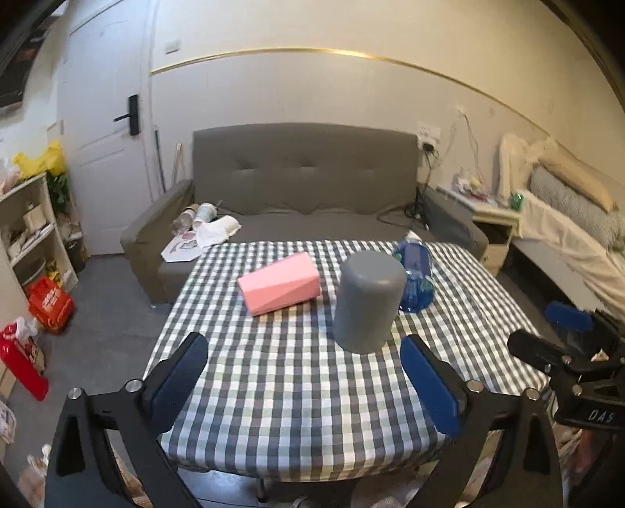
Is the pink cup at pixel (279,288)'s width under 1.2 inches? Write 1 for yes and 0 for no. -> 0
What's the span of the pink cup at pixel (279,288) along its longest direction? -> around 3.8 inches
Tell me which of the pink cup at pixel (279,288) and the checked tabletop at pixel (289,375) is more distant from the lens. -> the pink cup
Okay, the grey cup at pixel (367,301) versus the blue bottle at pixel (414,281): which one's closer to the camera? -> the grey cup
